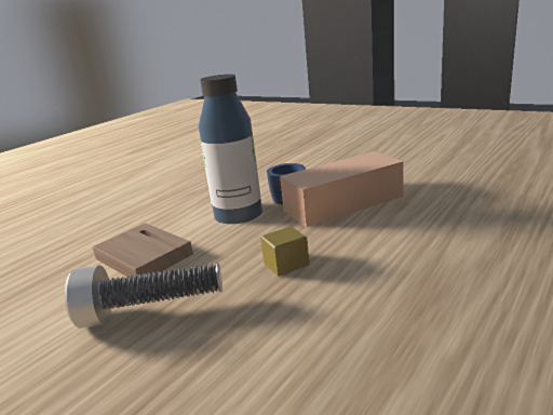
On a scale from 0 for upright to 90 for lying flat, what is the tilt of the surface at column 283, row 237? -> 89°
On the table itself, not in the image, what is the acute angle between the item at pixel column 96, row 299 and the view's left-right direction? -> 6°
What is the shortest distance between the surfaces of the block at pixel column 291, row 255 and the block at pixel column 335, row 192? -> 2 in
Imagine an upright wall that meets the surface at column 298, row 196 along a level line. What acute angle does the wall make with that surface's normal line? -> 90°
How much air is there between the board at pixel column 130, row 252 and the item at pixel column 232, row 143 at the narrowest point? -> 2 in
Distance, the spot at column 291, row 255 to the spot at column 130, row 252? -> 5 in
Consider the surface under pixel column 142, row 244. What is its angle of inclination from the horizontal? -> 0°
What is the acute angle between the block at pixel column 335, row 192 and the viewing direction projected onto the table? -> 67°
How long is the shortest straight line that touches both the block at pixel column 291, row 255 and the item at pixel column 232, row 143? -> 3 in
